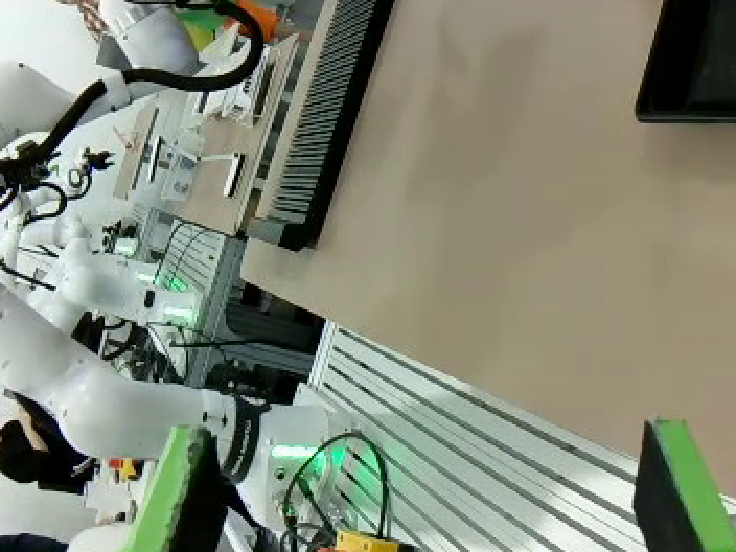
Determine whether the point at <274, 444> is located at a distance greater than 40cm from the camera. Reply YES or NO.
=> YES.
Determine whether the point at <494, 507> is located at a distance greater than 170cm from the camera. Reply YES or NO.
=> NO.
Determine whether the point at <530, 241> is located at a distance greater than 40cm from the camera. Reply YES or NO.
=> YES.
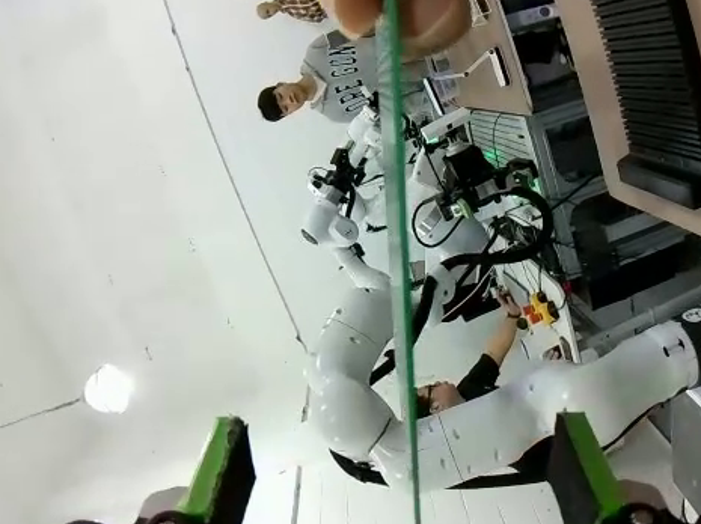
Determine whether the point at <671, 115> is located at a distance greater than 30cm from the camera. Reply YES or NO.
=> YES.
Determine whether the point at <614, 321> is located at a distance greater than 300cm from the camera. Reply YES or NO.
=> NO.
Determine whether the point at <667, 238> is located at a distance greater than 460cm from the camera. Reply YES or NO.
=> NO.
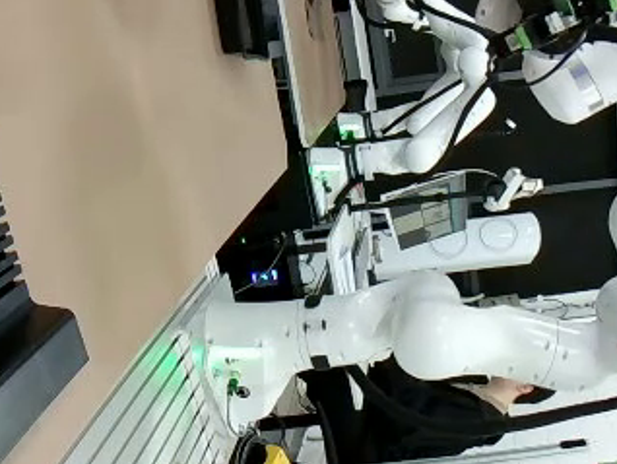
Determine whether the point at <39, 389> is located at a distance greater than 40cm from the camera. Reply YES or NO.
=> NO.
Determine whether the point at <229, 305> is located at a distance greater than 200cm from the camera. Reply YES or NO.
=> NO.
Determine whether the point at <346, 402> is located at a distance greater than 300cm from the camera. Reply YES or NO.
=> NO.
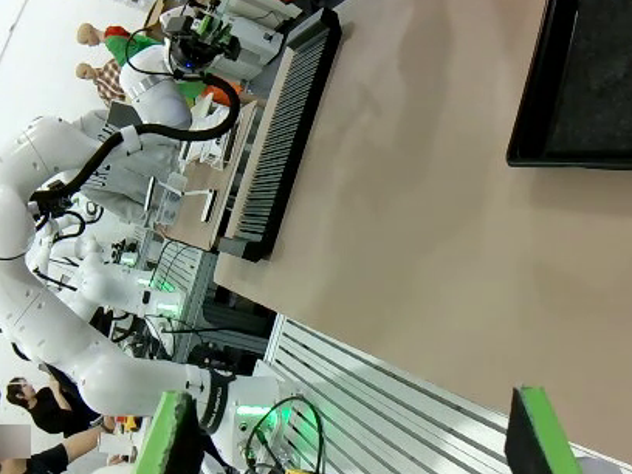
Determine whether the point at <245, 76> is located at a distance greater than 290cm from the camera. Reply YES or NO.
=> YES.
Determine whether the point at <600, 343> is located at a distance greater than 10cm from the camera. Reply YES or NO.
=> YES.
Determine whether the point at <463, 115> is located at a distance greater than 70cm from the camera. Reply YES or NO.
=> NO.
